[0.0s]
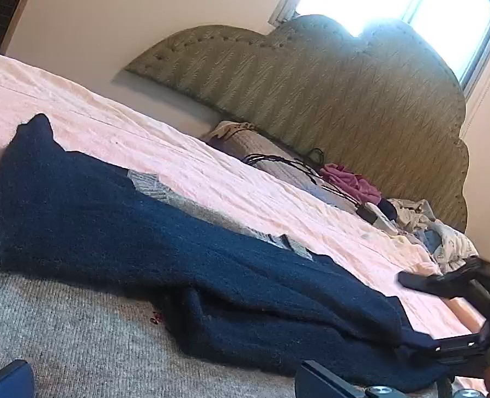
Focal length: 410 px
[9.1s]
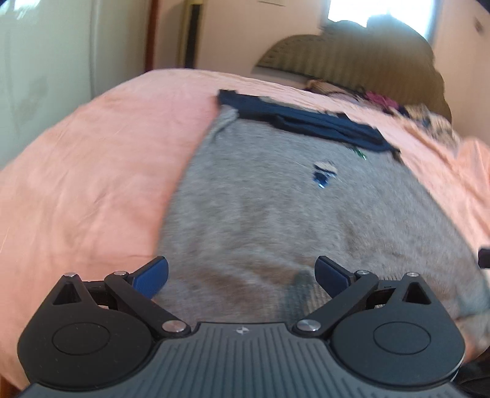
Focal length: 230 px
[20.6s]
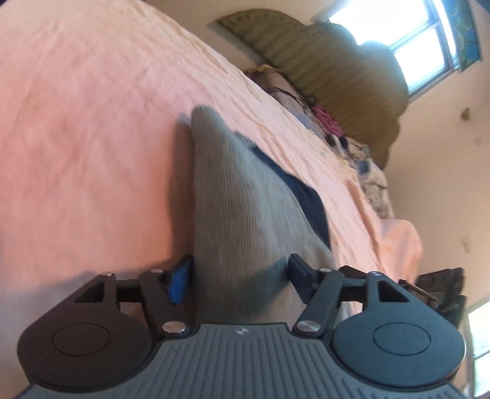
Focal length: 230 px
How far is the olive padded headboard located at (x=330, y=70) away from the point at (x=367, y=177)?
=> 70.6cm
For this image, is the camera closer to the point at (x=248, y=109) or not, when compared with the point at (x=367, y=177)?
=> yes
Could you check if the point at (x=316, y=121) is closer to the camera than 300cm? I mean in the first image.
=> yes
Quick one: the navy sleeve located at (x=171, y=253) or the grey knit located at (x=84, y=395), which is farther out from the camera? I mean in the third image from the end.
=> the navy sleeve
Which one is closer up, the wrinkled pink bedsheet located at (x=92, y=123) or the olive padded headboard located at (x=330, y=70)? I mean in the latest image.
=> the wrinkled pink bedsheet
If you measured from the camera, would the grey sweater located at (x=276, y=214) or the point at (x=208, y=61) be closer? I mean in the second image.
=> the grey sweater located at (x=276, y=214)
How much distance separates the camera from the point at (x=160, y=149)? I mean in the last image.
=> 18.8cm
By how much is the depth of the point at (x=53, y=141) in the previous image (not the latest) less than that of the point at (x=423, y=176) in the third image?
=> 149.3cm
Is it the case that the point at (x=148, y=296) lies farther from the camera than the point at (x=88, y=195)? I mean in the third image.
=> no
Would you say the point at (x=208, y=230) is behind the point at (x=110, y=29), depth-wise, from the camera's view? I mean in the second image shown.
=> no
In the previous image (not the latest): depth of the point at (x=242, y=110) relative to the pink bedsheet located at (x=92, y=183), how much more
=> 18.8cm
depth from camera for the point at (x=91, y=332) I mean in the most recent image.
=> 4.9cm
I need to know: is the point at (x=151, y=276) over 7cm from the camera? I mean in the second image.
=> yes
